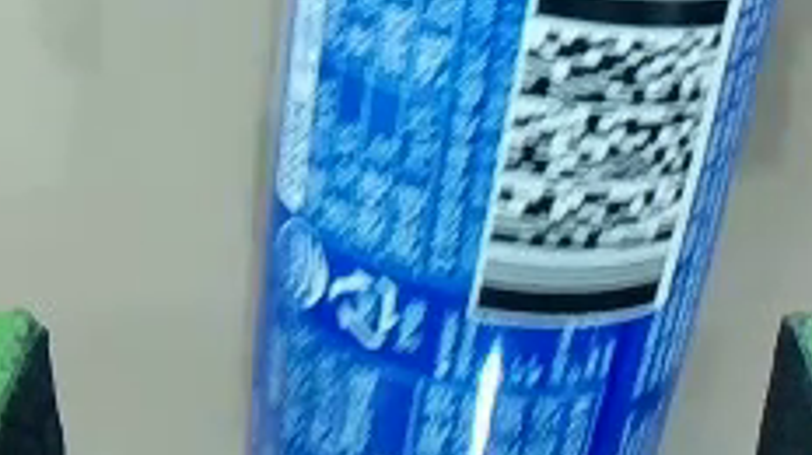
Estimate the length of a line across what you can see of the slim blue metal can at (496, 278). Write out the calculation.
Real size: about 4.9 cm
Opposite edges: (260, 242), (696, 309)
Apparent size = sqrt((696 - 260)^2 + (309 - 242)^2) = 441 px
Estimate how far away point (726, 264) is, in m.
0.182
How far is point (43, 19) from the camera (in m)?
0.179
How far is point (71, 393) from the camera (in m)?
0.202
